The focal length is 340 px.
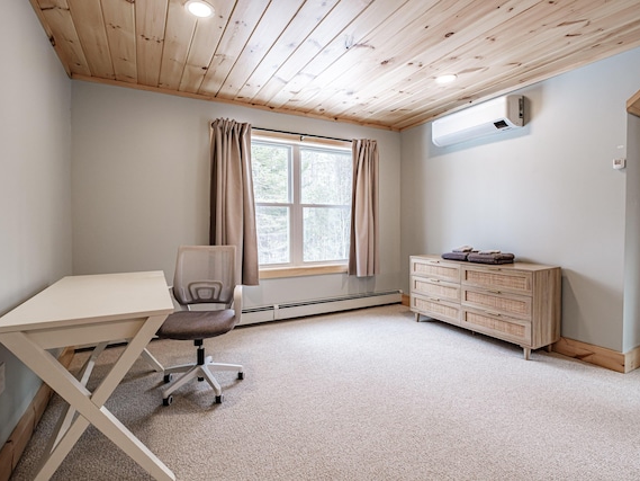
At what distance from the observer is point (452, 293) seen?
338cm

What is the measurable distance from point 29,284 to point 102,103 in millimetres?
1873

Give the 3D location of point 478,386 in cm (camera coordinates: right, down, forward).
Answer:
(106, 98, 230)

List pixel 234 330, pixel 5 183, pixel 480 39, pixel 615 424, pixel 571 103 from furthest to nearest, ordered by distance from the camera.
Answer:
pixel 234 330 → pixel 571 103 → pixel 480 39 → pixel 615 424 → pixel 5 183

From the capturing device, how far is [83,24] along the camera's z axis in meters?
2.16

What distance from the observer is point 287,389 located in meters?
2.25

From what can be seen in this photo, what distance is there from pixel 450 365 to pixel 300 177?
2.50 metres

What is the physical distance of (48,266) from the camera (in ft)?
7.49

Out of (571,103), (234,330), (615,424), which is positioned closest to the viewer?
(615,424)

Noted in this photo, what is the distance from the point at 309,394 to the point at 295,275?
1.84 metres

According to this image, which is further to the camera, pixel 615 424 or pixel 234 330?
pixel 234 330

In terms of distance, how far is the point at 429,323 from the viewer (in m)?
3.75

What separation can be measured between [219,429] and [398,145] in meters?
3.99

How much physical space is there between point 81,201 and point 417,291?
11.2ft

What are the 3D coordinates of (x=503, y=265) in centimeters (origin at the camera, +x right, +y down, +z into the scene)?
(162, 22, 303)

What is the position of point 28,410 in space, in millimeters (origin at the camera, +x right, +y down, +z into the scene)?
(-1526, 890, 1753)

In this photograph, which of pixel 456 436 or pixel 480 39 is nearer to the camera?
pixel 456 436

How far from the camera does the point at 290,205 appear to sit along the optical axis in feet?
13.0

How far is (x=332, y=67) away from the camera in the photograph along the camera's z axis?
9.04 ft

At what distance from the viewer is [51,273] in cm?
234

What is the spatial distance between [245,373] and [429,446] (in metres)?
1.35

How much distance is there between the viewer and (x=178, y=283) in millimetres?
2539
